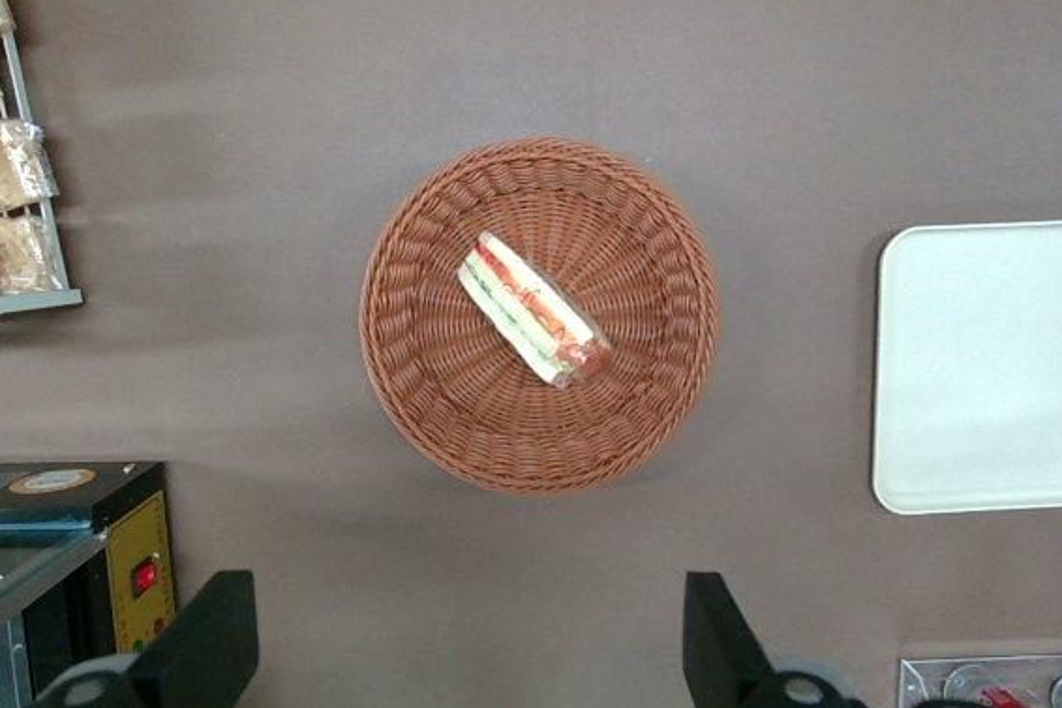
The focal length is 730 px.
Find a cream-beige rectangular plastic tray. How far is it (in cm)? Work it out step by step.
Position in the image: (1002, 316)
Endpoints: (999, 224), (999, 507)
Span in the image = 507 - 224 = 283 px
Physical span ≈ 25.4 cm
Depth = focal length × physical span / span in the image = 730 × 25.4 / 283 = 65.5 cm
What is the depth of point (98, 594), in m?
0.54
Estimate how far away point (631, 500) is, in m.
0.65
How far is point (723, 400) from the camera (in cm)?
63.8
